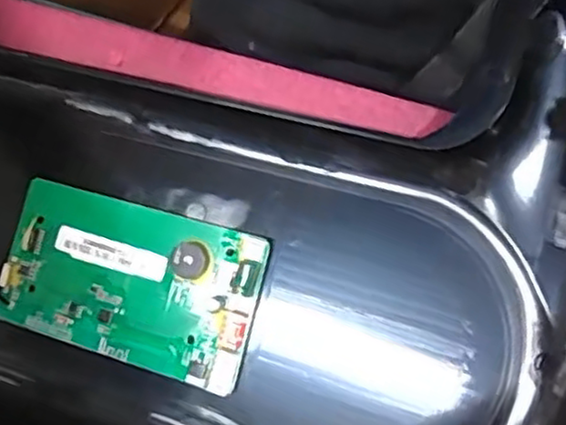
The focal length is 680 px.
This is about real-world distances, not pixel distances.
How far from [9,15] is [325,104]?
0.513 ft

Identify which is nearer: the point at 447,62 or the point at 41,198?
the point at 41,198

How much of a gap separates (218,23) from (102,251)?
0.883 ft

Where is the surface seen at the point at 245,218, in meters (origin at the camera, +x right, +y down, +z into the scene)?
(-0.015, 0.002, 0.269)

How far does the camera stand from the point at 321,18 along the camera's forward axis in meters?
0.454

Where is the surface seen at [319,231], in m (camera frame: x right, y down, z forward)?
(0.014, 0.007, 0.267)

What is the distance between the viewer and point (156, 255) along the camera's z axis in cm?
26.9

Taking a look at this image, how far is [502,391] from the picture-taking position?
24.1 cm

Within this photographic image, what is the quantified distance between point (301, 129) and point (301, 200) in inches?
1.09

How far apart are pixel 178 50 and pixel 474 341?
0.164 metres

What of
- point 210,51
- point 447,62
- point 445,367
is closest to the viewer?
point 445,367

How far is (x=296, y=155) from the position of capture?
26.6cm

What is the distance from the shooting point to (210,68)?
279mm

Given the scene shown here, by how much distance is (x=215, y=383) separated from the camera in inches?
10.10

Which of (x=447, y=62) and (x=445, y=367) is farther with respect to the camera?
(x=447, y=62)

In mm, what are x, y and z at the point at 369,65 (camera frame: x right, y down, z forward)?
(58, -98, 448)

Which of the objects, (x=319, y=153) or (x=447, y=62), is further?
(x=447, y=62)

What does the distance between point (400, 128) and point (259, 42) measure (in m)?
0.246

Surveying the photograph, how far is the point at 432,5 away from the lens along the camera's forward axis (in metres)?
0.409

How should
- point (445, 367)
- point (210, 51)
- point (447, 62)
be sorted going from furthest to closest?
point (447, 62)
point (210, 51)
point (445, 367)

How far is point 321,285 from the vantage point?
0.866 feet

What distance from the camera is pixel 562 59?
237 millimetres

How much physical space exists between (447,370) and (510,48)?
0.378 feet
